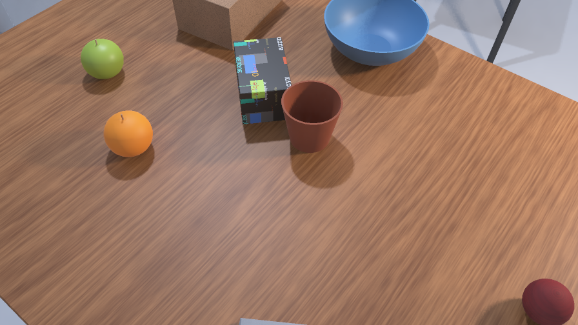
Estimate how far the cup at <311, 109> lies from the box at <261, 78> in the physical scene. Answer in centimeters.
9.3 cm
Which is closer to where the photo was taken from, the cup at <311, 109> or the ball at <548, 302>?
the ball
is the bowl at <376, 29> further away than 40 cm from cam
yes
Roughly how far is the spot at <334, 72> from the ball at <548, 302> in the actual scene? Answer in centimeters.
50.0 cm
